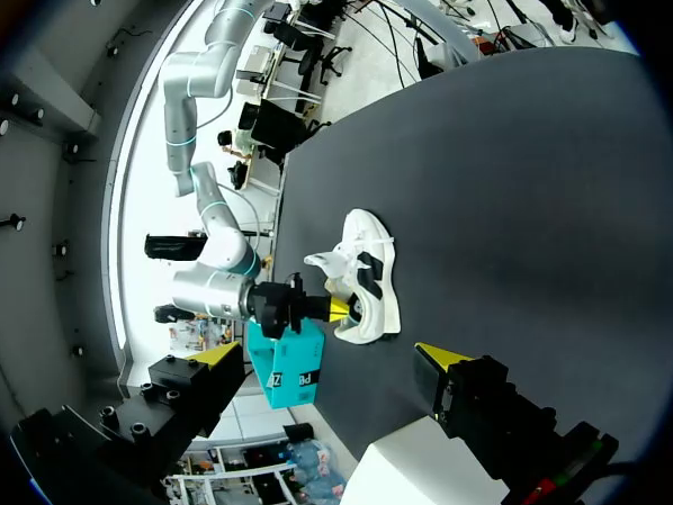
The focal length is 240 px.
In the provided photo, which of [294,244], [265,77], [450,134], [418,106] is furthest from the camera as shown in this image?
[265,77]

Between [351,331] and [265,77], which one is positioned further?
[265,77]

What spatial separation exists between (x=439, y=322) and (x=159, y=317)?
9.657ft

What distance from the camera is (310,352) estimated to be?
0.672 meters

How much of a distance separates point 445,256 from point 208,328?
373.7 cm

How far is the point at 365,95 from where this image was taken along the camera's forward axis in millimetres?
1901

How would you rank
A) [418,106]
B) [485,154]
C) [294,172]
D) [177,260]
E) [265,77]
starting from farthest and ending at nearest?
[265,77]
[177,260]
[294,172]
[418,106]
[485,154]

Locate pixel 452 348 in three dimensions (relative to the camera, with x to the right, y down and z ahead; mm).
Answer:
(193, 156, 335)

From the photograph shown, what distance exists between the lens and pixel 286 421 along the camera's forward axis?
2692 mm

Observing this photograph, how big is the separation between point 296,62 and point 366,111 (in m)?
2.954

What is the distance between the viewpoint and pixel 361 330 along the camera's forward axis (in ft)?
1.405

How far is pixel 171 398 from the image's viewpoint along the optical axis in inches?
2.11

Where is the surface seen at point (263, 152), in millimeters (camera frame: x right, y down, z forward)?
(-869, -1219, 2608)

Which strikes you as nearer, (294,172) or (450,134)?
(450,134)

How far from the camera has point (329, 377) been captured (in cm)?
65.1

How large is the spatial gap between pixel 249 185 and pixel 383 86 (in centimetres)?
227.4

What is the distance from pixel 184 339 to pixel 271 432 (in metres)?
1.960

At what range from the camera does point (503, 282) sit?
0.276 m

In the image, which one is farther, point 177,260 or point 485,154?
point 177,260

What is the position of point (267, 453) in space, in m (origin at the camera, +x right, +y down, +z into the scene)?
(-0.854, 2.552, 2.109)

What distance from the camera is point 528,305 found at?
0.238 meters

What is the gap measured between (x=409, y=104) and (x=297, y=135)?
2.266 m

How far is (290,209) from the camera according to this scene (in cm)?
103.7
